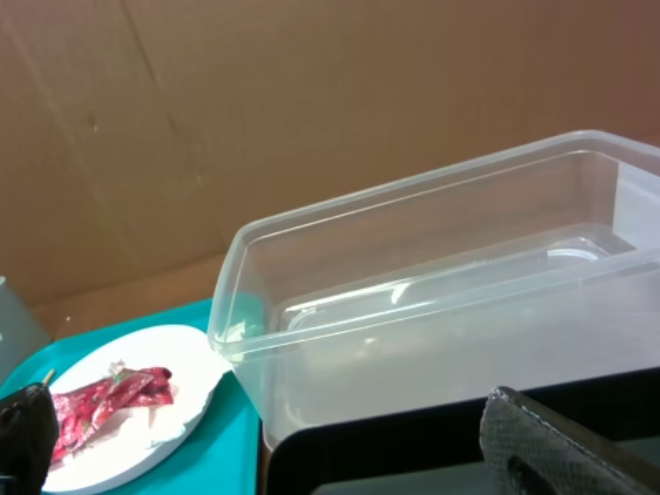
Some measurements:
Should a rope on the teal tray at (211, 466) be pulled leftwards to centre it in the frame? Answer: No.
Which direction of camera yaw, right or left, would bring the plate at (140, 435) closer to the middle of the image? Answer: Left.
